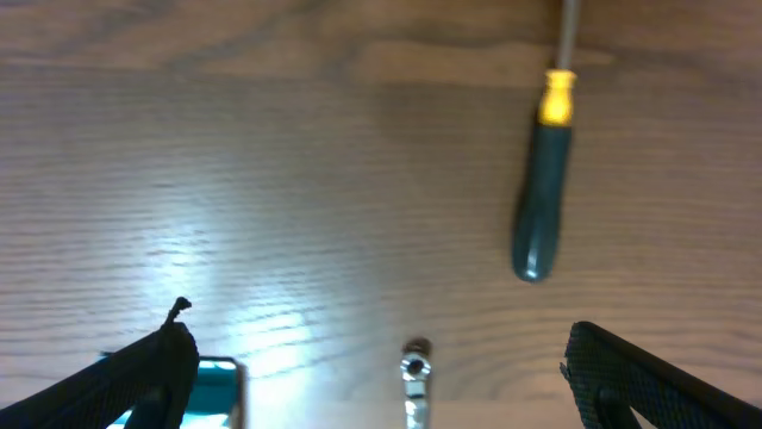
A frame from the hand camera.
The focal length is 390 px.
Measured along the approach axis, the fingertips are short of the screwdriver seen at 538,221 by 0.090 meters.
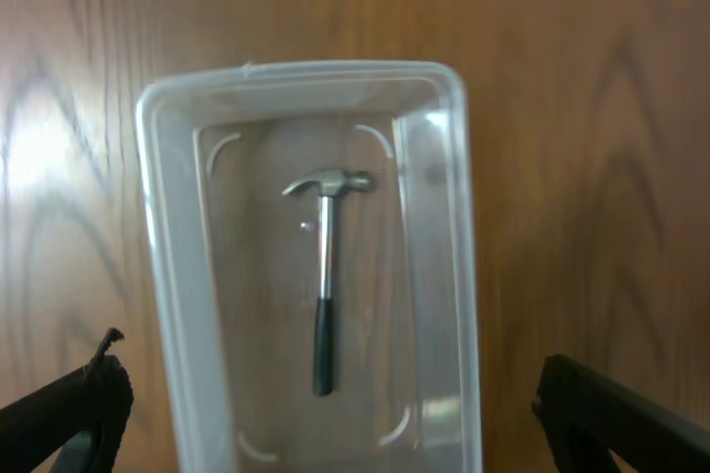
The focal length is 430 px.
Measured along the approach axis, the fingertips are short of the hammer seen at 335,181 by 0.261 meters.
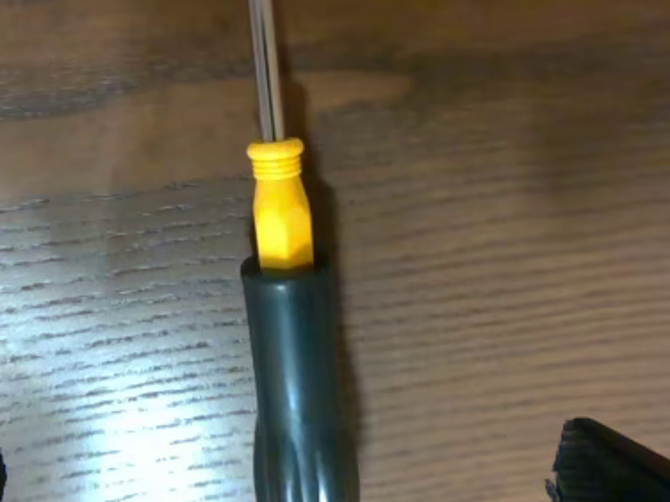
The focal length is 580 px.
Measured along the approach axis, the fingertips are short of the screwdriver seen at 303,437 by 0.020 meters.
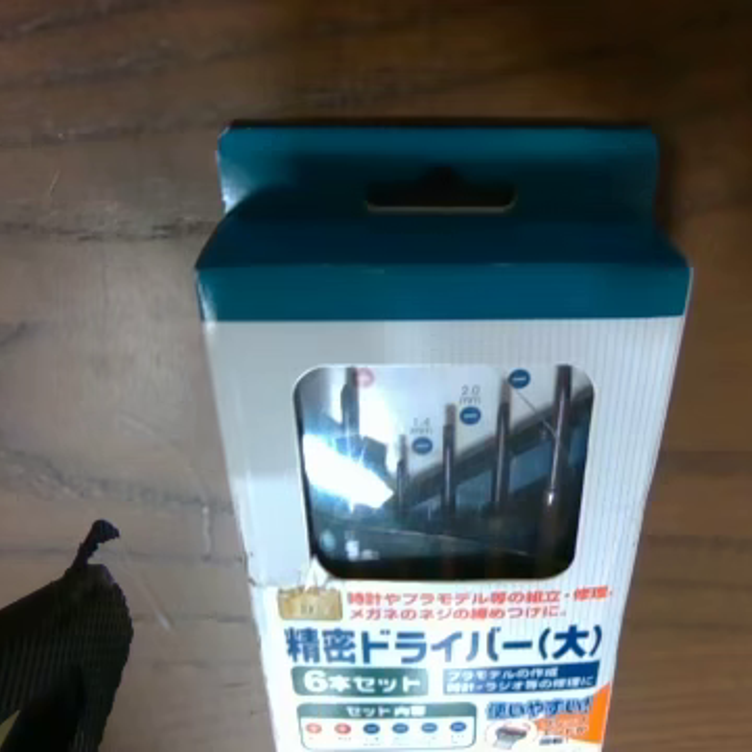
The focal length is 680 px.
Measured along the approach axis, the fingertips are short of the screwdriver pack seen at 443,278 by 0.027 meters.
